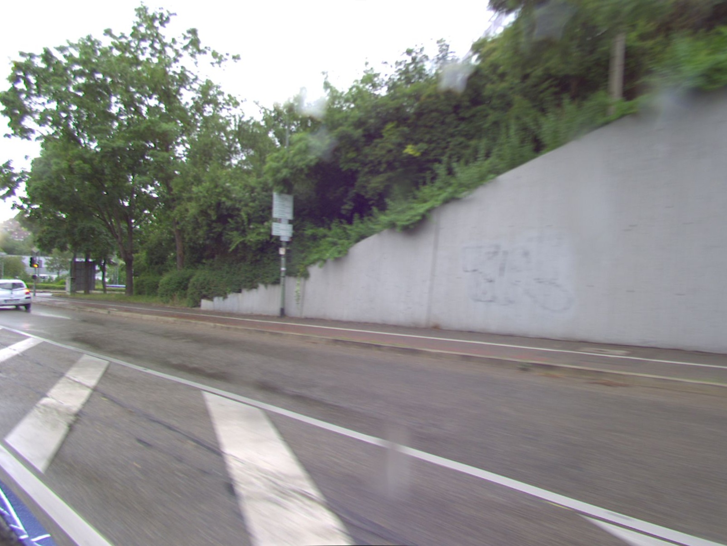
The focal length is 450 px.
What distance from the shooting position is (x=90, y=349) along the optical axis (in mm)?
9969

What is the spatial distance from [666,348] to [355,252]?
26.3 ft

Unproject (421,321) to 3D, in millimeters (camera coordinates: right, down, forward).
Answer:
(1484, 1185, 11556)

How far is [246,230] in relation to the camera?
16.1 m

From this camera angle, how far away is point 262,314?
16213 millimetres

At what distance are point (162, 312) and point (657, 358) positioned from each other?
1835 centimetres

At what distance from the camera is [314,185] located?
18.2 meters

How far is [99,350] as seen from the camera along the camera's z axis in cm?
993

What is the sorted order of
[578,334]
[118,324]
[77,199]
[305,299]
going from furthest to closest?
[77,199]
[118,324]
[305,299]
[578,334]

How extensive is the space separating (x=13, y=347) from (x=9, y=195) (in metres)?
19.6

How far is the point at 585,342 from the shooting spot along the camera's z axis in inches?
349

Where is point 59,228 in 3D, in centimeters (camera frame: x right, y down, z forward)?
(-2209, -315, 3300)

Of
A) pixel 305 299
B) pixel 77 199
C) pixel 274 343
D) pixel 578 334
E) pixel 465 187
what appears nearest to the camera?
pixel 578 334

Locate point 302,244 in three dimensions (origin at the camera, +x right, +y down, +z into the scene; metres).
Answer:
(-2.06, -0.94, 15.37)

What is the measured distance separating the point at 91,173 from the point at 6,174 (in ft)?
17.6

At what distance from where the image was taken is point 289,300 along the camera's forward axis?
15313mm

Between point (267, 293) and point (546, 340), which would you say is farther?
point (267, 293)

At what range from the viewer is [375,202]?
14.2 m

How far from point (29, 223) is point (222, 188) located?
23.2 meters

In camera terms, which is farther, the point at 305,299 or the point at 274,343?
the point at 305,299

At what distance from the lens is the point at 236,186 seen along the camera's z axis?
16532 millimetres

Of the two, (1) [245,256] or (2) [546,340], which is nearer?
(2) [546,340]

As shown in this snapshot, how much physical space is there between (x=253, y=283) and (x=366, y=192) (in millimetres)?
5730
